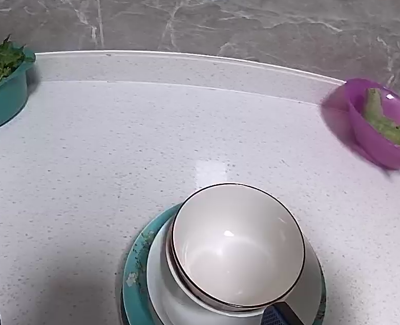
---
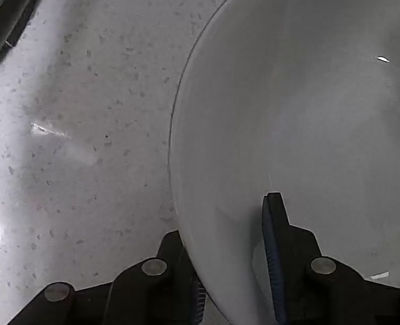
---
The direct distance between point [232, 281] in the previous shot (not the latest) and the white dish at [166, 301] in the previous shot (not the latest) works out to 7.0 cm.
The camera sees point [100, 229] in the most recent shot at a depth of 13.1 cm.
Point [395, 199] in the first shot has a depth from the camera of 45.8 cm.
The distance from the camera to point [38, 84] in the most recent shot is 14.0 cm.
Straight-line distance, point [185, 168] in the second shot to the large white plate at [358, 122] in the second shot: 8.4 cm.
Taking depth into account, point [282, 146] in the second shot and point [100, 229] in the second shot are 8.2 cm apart.
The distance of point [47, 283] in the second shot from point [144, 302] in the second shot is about 8.7 cm.
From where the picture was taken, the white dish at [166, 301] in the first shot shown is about 22.3 cm away.
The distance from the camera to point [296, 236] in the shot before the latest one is 25.6 cm.
